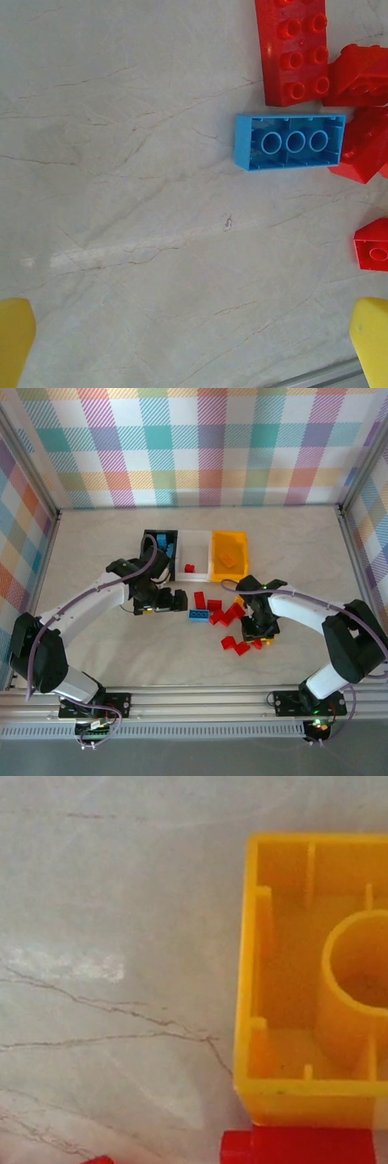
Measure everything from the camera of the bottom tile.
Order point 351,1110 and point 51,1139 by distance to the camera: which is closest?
Should be point 351,1110.
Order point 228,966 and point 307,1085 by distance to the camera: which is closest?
Should be point 307,1085.
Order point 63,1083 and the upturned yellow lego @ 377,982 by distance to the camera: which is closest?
Should be the upturned yellow lego @ 377,982.
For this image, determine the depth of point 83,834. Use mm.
81 mm or so.
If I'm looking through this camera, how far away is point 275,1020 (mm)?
Roughly 81 mm from the viewpoint.
